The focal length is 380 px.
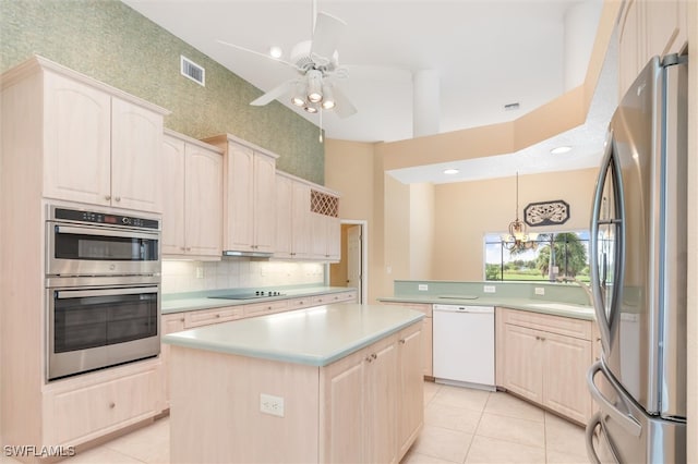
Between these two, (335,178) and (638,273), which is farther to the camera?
(335,178)

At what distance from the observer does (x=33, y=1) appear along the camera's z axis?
8.72ft

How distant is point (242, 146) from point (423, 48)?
2.17 meters

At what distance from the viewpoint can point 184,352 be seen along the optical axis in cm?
178

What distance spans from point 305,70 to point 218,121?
7.57 feet

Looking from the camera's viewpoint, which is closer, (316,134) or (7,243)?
(7,243)

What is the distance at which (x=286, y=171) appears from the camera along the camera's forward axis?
220 inches

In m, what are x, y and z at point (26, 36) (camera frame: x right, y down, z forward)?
(-2.24, -1.36, 2.65)

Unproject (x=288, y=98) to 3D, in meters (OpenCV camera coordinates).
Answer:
(-0.83, -1.84, 5.23)

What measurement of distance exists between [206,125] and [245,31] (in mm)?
1069

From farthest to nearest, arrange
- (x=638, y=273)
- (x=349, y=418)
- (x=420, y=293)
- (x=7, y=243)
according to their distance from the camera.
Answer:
(x=420, y=293)
(x=7, y=243)
(x=349, y=418)
(x=638, y=273)

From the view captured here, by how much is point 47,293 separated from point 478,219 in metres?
8.04

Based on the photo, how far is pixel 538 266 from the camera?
8.65 meters

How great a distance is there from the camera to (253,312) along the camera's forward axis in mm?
3938

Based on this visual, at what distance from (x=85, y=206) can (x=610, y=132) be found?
115 inches

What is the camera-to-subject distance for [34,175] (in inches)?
91.3

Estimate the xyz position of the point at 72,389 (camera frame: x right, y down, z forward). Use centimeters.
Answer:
(-172, 98, 238)

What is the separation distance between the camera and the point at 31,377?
2.28 metres

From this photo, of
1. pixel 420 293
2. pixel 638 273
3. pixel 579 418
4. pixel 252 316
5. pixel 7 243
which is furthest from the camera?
pixel 420 293

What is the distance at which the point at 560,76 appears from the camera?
14.8ft

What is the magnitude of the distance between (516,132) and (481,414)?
2547 mm

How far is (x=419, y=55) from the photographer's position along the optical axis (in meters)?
4.06
